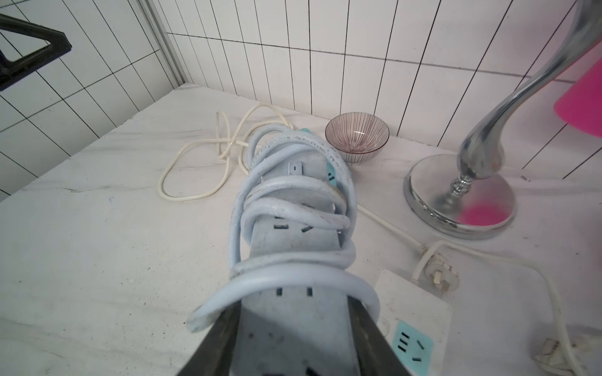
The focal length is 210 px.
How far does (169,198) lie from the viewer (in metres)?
0.41

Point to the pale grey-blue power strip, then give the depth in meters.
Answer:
(293, 247), 0.090 meters

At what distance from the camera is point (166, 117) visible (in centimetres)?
60.4

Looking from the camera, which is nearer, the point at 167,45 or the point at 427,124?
the point at 427,124

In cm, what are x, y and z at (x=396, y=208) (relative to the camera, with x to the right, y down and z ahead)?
(17.4, 3.2, 35.2)

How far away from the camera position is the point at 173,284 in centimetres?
31.3

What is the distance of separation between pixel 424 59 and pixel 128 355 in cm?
58.3

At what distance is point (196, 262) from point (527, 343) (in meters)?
0.43

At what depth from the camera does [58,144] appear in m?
0.55

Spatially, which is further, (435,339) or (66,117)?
(66,117)

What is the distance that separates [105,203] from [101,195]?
3.2cm

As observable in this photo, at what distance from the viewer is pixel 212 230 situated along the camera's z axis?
36.3 cm

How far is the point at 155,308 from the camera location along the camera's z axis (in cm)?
29.5

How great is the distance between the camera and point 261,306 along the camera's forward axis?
2.99 inches

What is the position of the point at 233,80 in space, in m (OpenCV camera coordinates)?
(-0.175, -0.296, 0.622)

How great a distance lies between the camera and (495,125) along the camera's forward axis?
0.24 m

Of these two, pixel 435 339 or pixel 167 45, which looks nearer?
pixel 435 339

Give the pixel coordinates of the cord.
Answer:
[287, 276]

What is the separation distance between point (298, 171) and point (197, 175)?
39.0 cm
